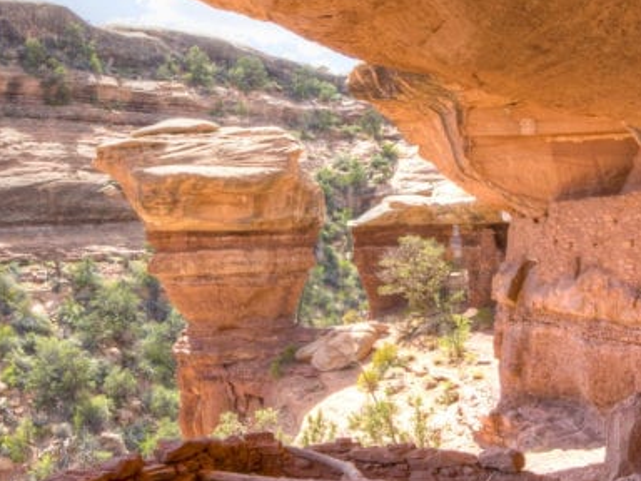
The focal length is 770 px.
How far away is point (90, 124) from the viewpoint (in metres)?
30.5

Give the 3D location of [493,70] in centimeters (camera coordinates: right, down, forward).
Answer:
(86, -80, 369)

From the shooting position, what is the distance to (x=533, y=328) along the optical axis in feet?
30.0

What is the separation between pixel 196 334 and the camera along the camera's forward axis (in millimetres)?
15046

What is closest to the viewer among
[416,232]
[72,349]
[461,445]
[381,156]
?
[461,445]

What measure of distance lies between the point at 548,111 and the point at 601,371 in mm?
2937

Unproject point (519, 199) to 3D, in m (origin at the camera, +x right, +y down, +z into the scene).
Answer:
(2.59, -0.50, 9.56)

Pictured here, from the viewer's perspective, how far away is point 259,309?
14.7 metres

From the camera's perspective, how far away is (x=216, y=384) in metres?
14.8

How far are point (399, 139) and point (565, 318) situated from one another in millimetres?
25588

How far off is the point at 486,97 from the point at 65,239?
71.8 feet

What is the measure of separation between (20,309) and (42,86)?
9.78 m

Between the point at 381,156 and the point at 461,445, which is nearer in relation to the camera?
the point at 461,445

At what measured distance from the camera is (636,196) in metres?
7.58

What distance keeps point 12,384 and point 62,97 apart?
497 inches

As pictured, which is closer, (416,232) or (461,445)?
(461,445)

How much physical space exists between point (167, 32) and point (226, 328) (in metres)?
26.7

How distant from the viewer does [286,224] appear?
46.4 ft

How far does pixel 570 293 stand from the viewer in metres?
8.42

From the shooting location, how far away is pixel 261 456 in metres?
5.23

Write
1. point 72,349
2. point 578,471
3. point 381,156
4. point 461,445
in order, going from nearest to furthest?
point 578,471 < point 461,445 < point 72,349 < point 381,156

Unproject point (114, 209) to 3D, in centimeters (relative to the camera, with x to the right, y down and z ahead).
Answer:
(-668, -89, 2842)
